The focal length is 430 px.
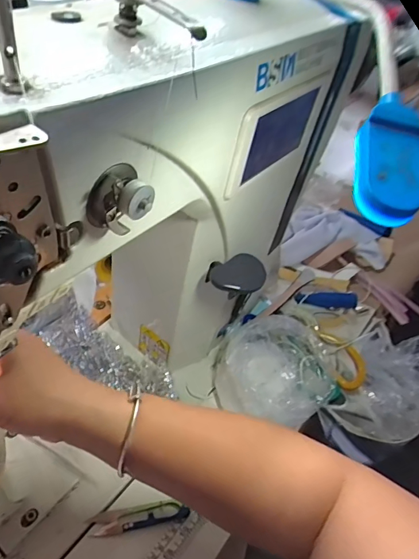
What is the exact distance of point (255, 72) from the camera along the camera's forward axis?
0.29 metres

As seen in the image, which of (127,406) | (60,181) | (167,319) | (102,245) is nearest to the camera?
(60,181)

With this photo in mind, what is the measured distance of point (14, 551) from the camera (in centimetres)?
40.1

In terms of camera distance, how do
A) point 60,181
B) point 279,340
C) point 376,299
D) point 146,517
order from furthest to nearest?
point 376,299 → point 279,340 → point 146,517 → point 60,181

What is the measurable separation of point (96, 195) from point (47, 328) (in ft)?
1.29

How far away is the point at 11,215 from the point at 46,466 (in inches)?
13.85

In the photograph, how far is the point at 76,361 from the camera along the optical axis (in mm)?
541

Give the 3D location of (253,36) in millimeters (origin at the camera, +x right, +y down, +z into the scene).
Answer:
(30, -168, 293)

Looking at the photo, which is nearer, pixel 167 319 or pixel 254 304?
pixel 167 319

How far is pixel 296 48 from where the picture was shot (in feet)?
1.04

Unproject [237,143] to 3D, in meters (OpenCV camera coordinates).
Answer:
(0.021, -0.102, 0.321)

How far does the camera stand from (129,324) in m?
0.56

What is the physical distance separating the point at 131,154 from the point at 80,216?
4.6 centimetres

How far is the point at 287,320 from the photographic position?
0.54m

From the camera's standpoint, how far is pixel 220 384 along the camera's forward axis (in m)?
0.54

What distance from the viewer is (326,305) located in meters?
0.69

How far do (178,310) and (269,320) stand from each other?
0.13 metres

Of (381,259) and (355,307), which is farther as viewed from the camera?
(381,259)

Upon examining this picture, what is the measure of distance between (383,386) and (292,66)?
450mm

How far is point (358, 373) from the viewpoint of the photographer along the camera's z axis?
1.938 ft

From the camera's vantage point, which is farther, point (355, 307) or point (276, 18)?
point (355, 307)

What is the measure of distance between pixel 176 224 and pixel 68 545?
330 mm

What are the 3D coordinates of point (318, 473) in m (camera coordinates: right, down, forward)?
(0.074, 0.133, 0.303)
